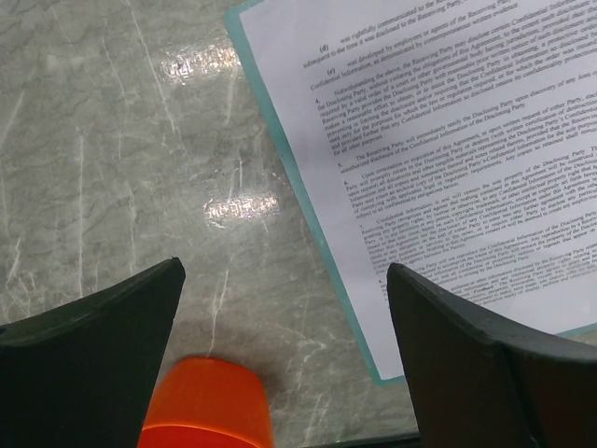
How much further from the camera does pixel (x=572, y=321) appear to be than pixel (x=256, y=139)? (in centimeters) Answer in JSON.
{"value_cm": 6.0}
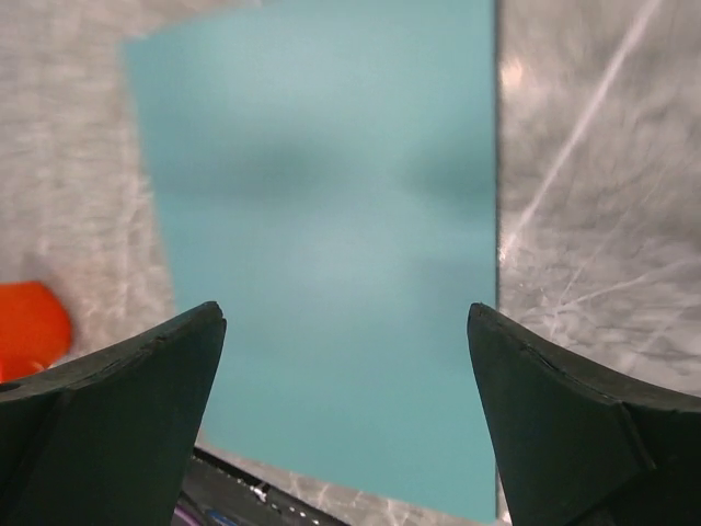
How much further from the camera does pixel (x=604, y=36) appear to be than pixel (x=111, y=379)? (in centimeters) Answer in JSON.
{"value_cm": 8.5}
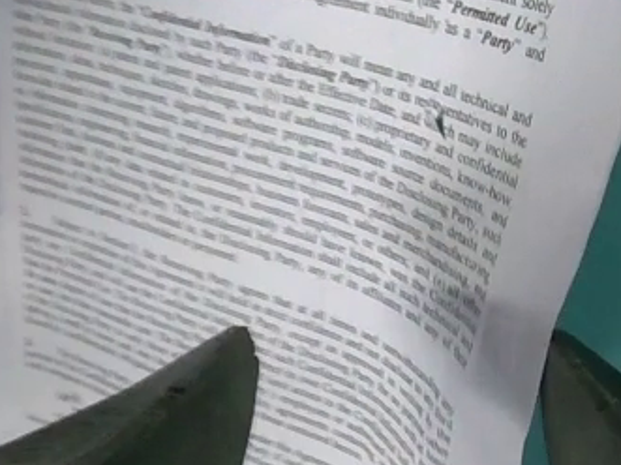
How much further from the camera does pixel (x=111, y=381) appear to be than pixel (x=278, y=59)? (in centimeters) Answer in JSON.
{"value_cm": 6.6}
